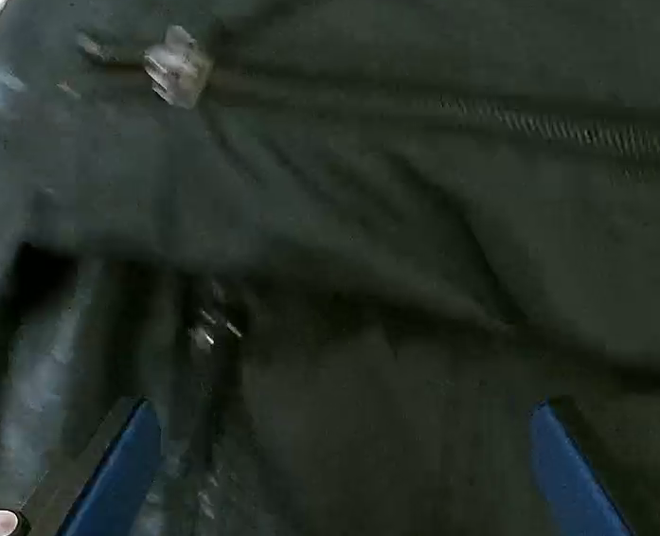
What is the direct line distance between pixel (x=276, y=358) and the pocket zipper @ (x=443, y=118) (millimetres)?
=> The distance is about 74 millimetres.
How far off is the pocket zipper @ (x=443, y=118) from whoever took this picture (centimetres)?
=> Around 13.4 centimetres.
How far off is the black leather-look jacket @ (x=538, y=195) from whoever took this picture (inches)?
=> I'd estimate 5.0 inches.
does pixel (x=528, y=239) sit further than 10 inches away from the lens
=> no
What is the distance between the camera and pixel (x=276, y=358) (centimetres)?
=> Approximately 15.1 centimetres.
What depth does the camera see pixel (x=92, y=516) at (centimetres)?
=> Pixel (x=92, y=516) sits about 7.9 centimetres away.
